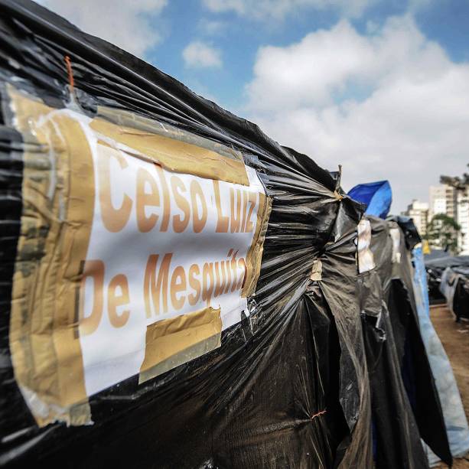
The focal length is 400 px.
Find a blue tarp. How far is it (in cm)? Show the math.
Location: (440, 368)
Edge pixels: (412, 250), (461, 455)
Apparent size = √((461 − 412)² + (455 − 250)²) = 211 px
Real size ≈ 130.0 cm
Distance = focal length × real size ÷ apparent size = 400 × 130.0 ÷ 211 = 246.4 cm
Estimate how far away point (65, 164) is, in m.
0.604
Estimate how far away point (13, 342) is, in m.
0.582
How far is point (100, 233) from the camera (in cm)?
63.7
